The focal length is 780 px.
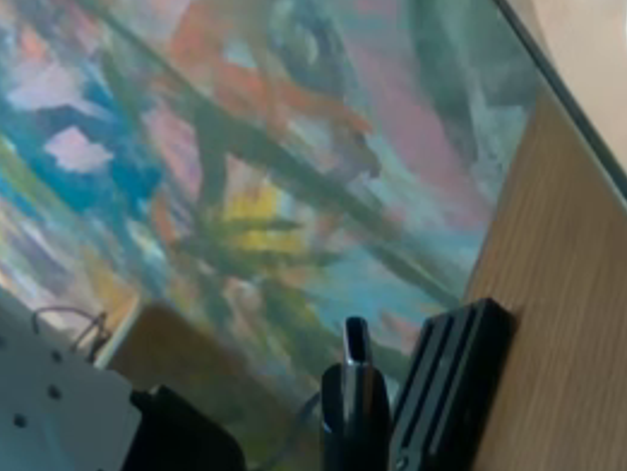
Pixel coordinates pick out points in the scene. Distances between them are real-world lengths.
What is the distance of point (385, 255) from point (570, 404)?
2.453ft

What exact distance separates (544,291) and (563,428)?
0.341 ft

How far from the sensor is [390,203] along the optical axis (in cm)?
102.1

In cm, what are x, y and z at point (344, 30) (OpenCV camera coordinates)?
(3.4, -21.7, 83.5)

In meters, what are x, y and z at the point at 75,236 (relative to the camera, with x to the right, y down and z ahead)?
(-0.450, 0.003, 1.494)

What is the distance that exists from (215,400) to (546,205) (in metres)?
1.431

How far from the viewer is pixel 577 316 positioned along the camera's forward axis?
40.7 centimetres

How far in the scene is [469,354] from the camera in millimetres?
438

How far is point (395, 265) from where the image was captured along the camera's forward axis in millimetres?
1127

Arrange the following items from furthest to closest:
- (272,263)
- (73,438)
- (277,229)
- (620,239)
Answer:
1. (272,263)
2. (277,229)
3. (620,239)
4. (73,438)

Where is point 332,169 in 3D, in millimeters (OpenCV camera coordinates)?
(26, -85, 1021)

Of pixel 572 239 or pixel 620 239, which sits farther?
pixel 572 239

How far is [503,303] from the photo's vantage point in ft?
1.566

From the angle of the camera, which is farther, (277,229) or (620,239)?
(277,229)

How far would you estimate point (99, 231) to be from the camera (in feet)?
4.732

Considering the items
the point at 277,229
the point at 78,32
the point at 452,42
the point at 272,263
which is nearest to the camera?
the point at 452,42

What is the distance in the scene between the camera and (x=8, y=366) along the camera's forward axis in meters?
0.300

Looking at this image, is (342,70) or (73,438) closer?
(73,438)

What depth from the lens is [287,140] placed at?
3.336 ft

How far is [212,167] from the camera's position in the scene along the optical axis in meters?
1.132

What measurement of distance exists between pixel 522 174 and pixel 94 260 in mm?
1141

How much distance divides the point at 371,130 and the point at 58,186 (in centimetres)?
67.1

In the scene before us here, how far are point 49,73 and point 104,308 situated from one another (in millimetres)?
702
